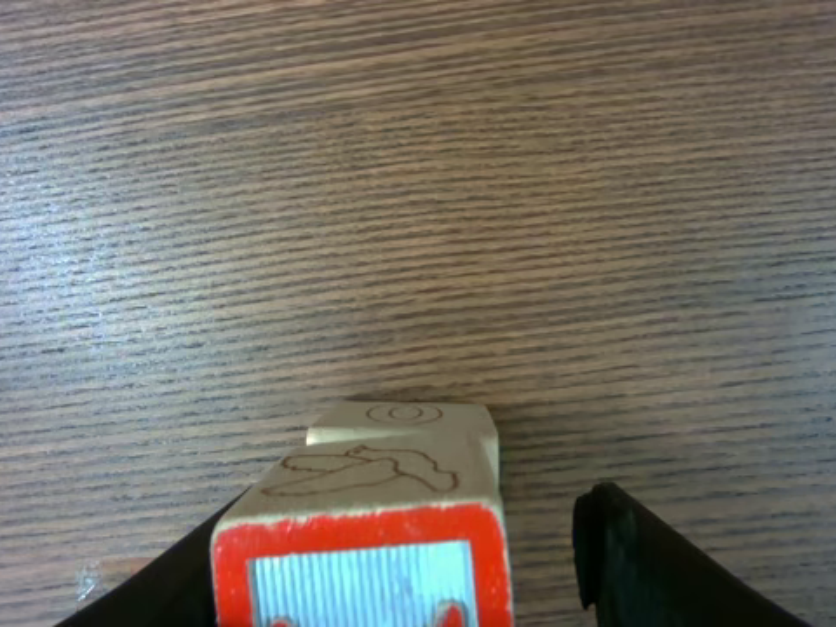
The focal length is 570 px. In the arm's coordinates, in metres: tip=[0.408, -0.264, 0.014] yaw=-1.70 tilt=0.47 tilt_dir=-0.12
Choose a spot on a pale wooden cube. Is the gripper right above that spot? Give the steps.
Pale wooden cube: at (361, 418)
Where the gripper would land: (435, 514)
Offset right in the picture ≈ -0.013 m
Offset up in the picture ≈ 0.015 m
Picture right, in the arm's axes = (cos(yaw), sin(yaw)) = (cos(-1.70), sin(-1.70)) = (-0.129, -0.992)
Picture up, in the arm's axes = (-sin(yaw), cos(yaw)) = (0.992, -0.129)
Move = offset right * picture right + offset up * picture up = -0.013 * (-0.129, -0.992) + 0.015 * (0.992, -0.129) = (0.017, 0.011) m
New position = tip + move = (0.408, -0.264) + (0.017, 0.011) = (0.425, -0.253) m
Length of the move = sqrt(0.017^2 + 0.011^2) = 0.02025 m
Lined up (within 0.02 m)? 0.02025 >= 0.02, so no
